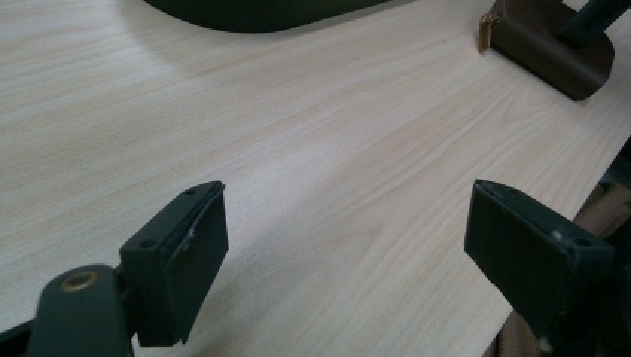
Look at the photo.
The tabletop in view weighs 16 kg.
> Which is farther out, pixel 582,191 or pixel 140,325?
pixel 582,191
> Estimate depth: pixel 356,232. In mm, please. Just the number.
153
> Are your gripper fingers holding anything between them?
No, there is nothing held between the fingers.
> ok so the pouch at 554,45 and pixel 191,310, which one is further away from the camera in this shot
pouch at 554,45
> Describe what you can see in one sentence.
Two black gripper fingers are held open over a pale wood-grain tabletop, with a dark rounded object at the top edge and a dark brown item with a brass-coloured pull at the top right.
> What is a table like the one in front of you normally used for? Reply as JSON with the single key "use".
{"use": "holding things up at a convenient height for working or eating"}
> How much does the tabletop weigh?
The tabletop weighs 16 kg.
